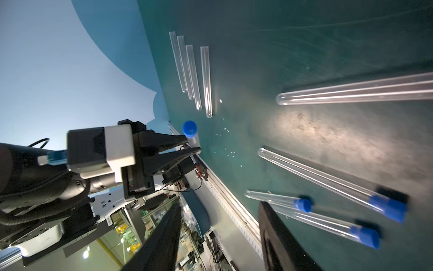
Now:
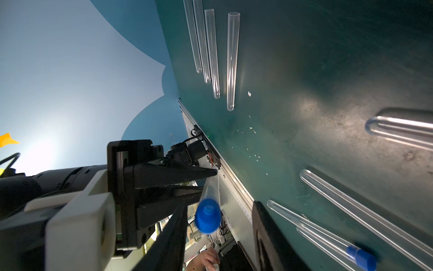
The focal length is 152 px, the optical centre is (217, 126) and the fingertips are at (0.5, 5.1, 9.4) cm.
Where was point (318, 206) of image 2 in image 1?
[274, 177]
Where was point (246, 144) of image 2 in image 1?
[224, 144]
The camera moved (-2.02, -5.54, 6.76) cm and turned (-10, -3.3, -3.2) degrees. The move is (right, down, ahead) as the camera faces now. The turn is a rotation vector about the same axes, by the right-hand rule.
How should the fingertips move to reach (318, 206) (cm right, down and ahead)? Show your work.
Same point in image 1: (274, 177)
Lens distortion: small
With the camera's turn undone = (274, 177) rotated by (10, 3.3, 3.2) degrees = (279, 153)
Parallax in y = 153 - 206 = -53 px
Pixels from centre = 153 - 126 = 27 px
Depth = (focal length * move down - pixels from centre * move ahead) / parallax = (152 * (-5.54) - 27 * 6.76) / (-53) = (-842.08 - 182.52) / (-53) = -1024.6 / (-53) = 19.3 cm
Right of the camera: about 12.9 cm
Down from the camera: about 9.5 cm
From the fingertips = (right, down, depth) - fingertips = (12.9, 9.5, 19.3) - (0.5, 5.1, 9.4) = (12.4, 4.4, 9.9) cm
Would closing now pinch that exact spot? no
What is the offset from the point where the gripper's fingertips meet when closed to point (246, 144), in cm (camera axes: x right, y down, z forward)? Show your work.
Same point in image 1: (224, 144)
Lens distortion: small
With the camera's turn undone = (224, 144) rotated by (10, 3.3, 3.2) degrees = (232, 118)
Parallax in y = 118 - 144 = -26 px
Pixels from centre = 118 - 126 = -8 px
Depth = (focal length * move down - pixels from centre * move ahead) / parallax = (152 * (-5.54) - (-8) * 6.76) / (-26) = (-842.08 - (-54.08)) / (-26) = -788 / (-26) = 30.3 cm
Right of the camera: about 5.9 cm
Down from the camera: about 3.2 cm
From the fingertips = (right, down, depth) - fingertips = (5.9, 3.2, 30.3) - (0.5, 5.1, 9.4) = (5.4, -1.9, 20.9) cm
Would closing now pinch that exact spot? no
